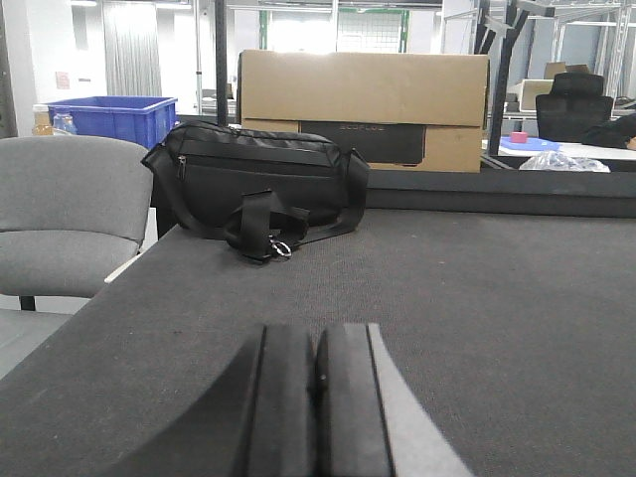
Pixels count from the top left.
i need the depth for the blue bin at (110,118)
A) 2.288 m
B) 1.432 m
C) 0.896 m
B) 1.432 m
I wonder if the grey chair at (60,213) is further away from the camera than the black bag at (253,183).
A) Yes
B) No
A) Yes
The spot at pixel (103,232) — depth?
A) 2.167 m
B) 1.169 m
B) 1.169 m
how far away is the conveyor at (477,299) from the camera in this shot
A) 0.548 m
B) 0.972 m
A) 0.548 m
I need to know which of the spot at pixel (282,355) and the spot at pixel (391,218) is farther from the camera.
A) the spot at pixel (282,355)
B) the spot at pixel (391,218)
B) the spot at pixel (391,218)
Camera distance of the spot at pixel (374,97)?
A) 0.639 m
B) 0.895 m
B) 0.895 m
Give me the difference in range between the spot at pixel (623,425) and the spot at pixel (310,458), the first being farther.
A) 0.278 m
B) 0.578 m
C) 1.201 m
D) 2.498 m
A) 0.278 m
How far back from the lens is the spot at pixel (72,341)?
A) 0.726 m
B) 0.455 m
B) 0.455 m
